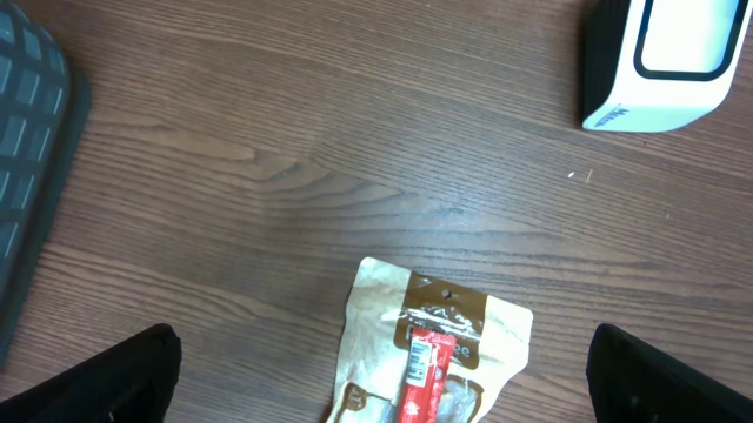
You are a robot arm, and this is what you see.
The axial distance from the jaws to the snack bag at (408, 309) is 18 cm.
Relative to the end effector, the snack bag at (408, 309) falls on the right.
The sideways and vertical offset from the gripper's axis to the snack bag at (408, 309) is 2 cm right and 14 cm down.
